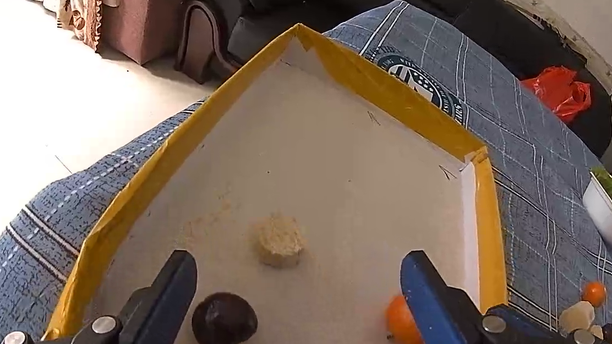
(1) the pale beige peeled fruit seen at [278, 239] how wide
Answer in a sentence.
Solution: The physical width of the pale beige peeled fruit seen at [278, 239] comes out to 2.7 centimetres.
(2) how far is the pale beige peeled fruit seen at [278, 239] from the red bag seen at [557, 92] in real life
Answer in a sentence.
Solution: In the real scene, the red bag seen at [557, 92] and the pale beige peeled fruit seen at [278, 239] are separated by 126.2 centimetres, point to point.
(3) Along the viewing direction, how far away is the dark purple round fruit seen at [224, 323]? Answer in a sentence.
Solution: The dark purple round fruit seen at [224, 323] is at a depth of 13.3 centimetres.
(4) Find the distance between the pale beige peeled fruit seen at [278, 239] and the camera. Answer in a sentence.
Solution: The camera is separated from the pale beige peeled fruit seen at [278, 239] by 17.8 centimetres.
